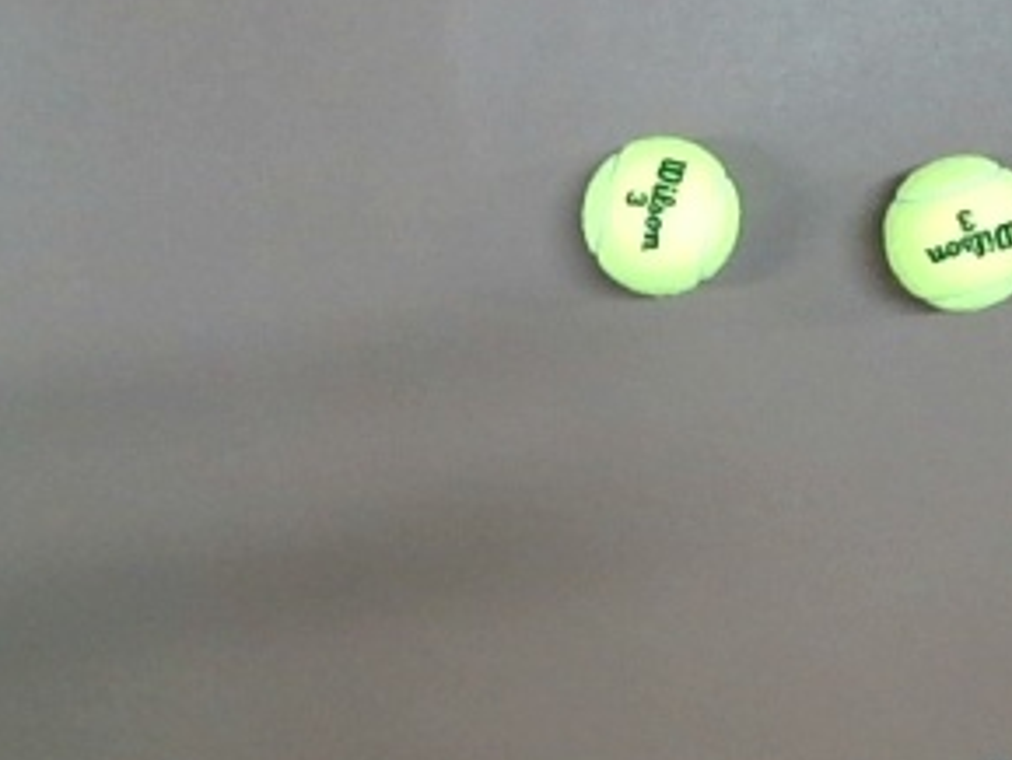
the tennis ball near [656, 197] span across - 0.066 m
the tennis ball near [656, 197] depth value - 0.568 m
